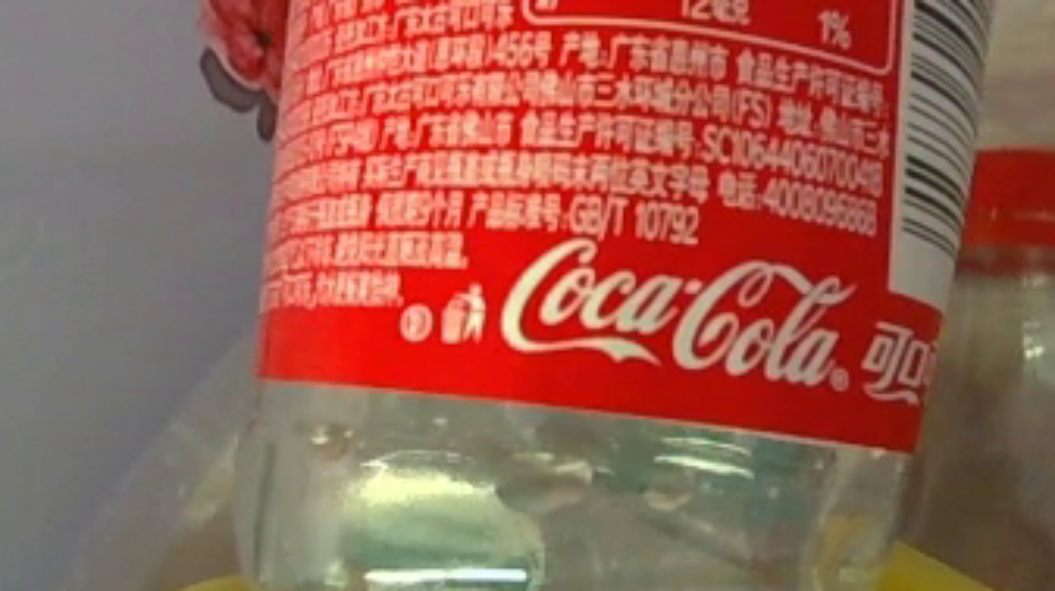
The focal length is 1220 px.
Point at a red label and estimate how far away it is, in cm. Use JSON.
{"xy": [640, 17], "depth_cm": 7.2}
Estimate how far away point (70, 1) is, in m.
0.662
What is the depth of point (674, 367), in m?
0.069
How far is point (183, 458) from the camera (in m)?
0.727
